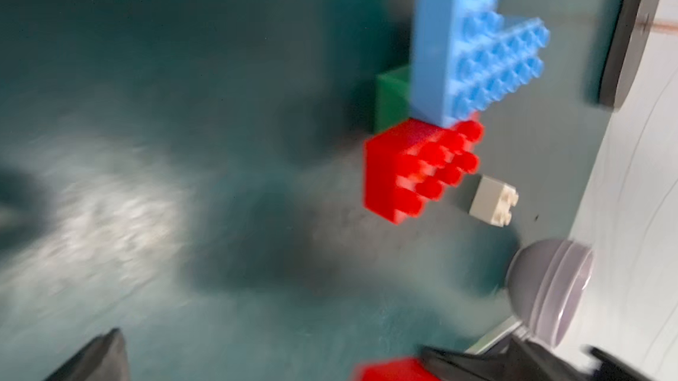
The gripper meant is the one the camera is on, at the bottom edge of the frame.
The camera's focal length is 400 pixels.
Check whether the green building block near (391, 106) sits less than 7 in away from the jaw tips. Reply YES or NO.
YES
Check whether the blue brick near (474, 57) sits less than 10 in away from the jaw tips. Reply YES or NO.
YES
